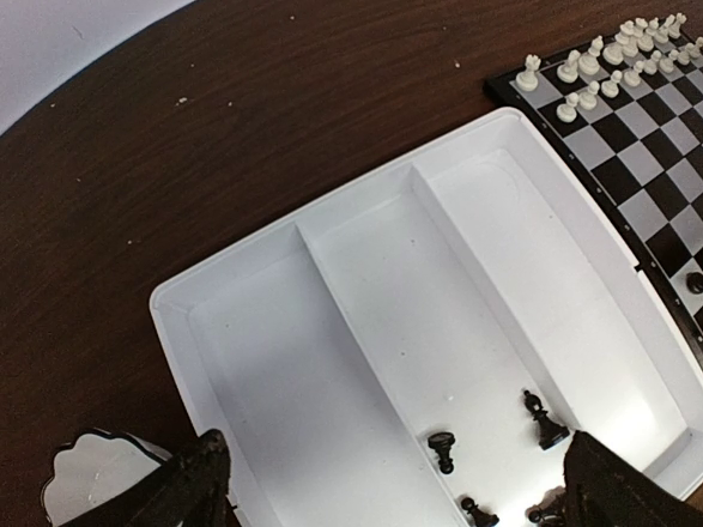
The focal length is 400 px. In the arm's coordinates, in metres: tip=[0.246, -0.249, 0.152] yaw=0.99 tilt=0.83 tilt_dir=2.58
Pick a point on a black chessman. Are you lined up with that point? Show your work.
Black chessman: pixel (552, 431)
Going straight down, the gripper lands at: (401, 434)
Error right in the picture ≈ 0.088 m
Error up in the picture ≈ -0.003 m
Picture right, in the arm's axes = (cos(yaw), sin(yaw)) = (cos(0.99), sin(0.99)) = (0.549, 0.836)
Picture up, in the arm's axes = (-sin(yaw), cos(yaw)) = (-0.836, 0.549)
Move = error right × picture right + error up × picture up = 0.088 × (0.549, 0.836) + (-0.003) × (-0.836, 0.549) = (0.051, 0.072) m
Target = tip + move = (0.246, -0.249) + (0.051, 0.072) = (0.297, -0.177) m
Length of the move = √(0.051² + 0.072²) = 0.088 m
Lined up (within 0.02 m)? 0.088 ≥ 0.02, so no
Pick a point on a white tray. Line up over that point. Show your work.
White tray: pixel (461, 278)
Going straight down, the gripper lands at: (401, 434)
Error right in the picture ≈ 0.037 m
Error up in the picture ≈ 0.095 m
Picture right, in the arm's axes = (cos(yaw), sin(yaw)) = (cos(0.99), sin(0.99)) = (0.549, 0.836)
Picture up, in the arm's axes = (-sin(yaw), cos(yaw)) = (-0.836, 0.549)
Move = error right × picture right + error up × picture up = 0.037 × (0.549, 0.836) + 0.095 × (-0.836, 0.549) = (-0.059, 0.083) m
Target = tip + move = (0.246, -0.249) + (-0.059, 0.083) = (0.187, -0.166) m
Length of the move = √((-0.059)² + 0.083²) = 0.102 m
Lined up before moving (within 0.02 m)? 0.102 ≥ 0.02, so no
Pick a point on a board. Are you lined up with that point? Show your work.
Board: pixel (668, 155)
Going straight down, the gripper lands at: (401, 434)
Error right in the picture ≈ 0.216 m
Error up in the picture ≈ 0.190 m
Picture right, in the arm's axes = (cos(yaw), sin(yaw)) = (cos(0.99), sin(0.99)) = (0.549, 0.836)
Picture up, in the arm's axes = (-sin(yaw), cos(yaw)) = (-0.836, 0.549)
Move = error right × picture right + error up × picture up = 0.216 × (0.549, 0.836) + 0.190 × (-0.836, 0.549) = (-0.040, 0.285) m
Target = tip + move = (0.246, -0.249) + (-0.040, 0.285) = (0.206, 0.036) m
Length of the move = √((-0.040)² + 0.285²) = 0.288 m
Lined up (within 0.02 m)? 0.288 ≥ 0.02, so no
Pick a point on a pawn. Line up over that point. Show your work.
Pawn: pixel (565, 110)
Going straight down, the gripper lands at: (401, 434)
Error right in the picture ≈ 0.125 m
Error up in the picture ≈ 0.218 m
Picture right, in the arm's axes = (cos(yaw), sin(yaw)) = (cos(0.99), sin(0.99)) = (0.549, 0.836)
Picture up, in the arm's axes = (-sin(yaw), cos(yaw)) = (-0.836, 0.549)
Move = error right × picture right + error up × picture up = 0.125 × (0.549, 0.836) + 0.218 × (-0.836, 0.549) = (-0.114, 0.224) m
Target = tip + move = (0.246, -0.249) + (-0.114, 0.224) = (0.132, -0.025) m
Length of the move = √((-0.114)² + 0.224²) = 0.251 m
Lined up before moving (within 0.02 m)? 0.251 ≥ 0.02, so no
